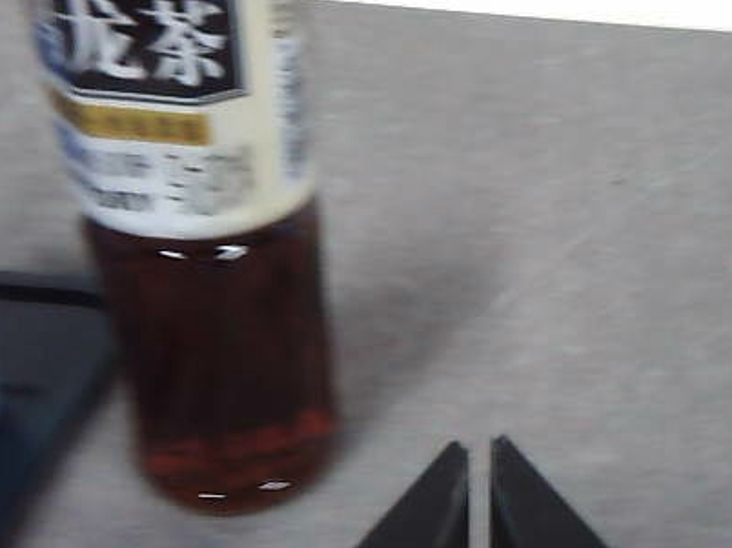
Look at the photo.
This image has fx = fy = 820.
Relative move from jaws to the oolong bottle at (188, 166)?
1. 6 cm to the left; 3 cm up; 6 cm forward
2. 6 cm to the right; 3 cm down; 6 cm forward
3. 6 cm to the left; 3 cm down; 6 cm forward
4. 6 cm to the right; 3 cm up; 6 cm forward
1. 6 cm to the left; 3 cm up; 6 cm forward
